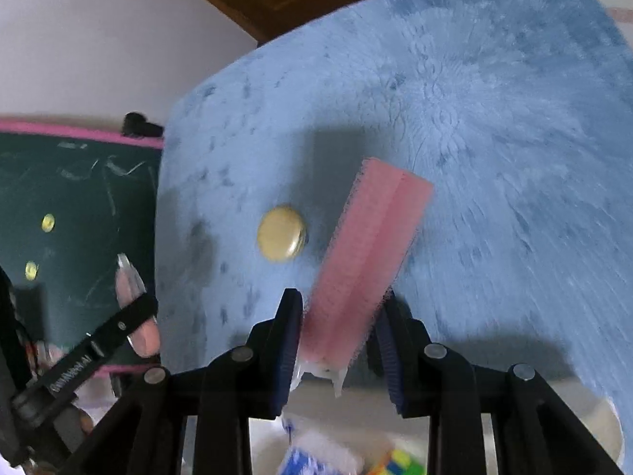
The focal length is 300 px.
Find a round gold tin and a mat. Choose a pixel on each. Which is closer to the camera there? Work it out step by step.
Round gold tin: at (282, 234), depth ≈ 25.3 cm
Mat: at (503, 119), depth ≈ 19.0 cm
Comparison: 19.0 < 25.3
Closer to the camera: mat
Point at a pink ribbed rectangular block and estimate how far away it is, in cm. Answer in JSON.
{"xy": [368, 255], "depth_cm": 10.0}
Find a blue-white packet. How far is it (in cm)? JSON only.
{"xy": [315, 469], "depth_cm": 16.3}
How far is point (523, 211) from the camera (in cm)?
17.7
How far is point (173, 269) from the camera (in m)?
0.355
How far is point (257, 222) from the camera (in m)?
0.288
